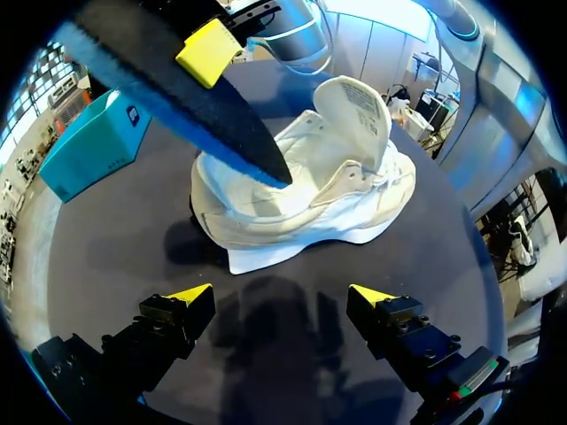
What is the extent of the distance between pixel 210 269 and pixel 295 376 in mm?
151

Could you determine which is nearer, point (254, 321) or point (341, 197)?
point (341, 197)

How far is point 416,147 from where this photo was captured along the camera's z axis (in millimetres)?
337

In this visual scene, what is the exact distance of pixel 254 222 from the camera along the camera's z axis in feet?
0.435

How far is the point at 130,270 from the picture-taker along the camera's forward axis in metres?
0.185

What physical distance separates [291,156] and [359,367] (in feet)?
0.793

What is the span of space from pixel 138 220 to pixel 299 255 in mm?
240

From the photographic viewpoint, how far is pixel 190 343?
2.54 inches

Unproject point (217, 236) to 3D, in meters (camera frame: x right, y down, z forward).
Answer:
(-0.052, 0.016, 0.146)

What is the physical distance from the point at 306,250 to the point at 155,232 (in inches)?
8.00

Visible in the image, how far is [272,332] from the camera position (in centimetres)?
16.4

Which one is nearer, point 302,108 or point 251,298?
point 251,298

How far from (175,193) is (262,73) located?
0.578 m

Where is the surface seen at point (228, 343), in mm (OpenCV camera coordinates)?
(-55, 130, 156)

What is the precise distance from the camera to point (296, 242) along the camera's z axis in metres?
0.179

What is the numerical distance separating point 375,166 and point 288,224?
0.082 metres

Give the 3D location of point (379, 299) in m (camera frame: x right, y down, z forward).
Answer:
(0.054, 0.045, 0.085)

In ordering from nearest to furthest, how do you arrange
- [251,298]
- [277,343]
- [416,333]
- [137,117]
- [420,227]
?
[416,333], [277,343], [251,298], [420,227], [137,117]

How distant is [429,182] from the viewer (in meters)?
0.280

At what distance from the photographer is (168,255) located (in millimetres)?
201

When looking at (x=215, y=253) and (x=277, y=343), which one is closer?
(x=277, y=343)

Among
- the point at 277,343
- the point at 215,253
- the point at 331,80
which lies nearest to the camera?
the point at 331,80

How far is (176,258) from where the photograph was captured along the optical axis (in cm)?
20.0
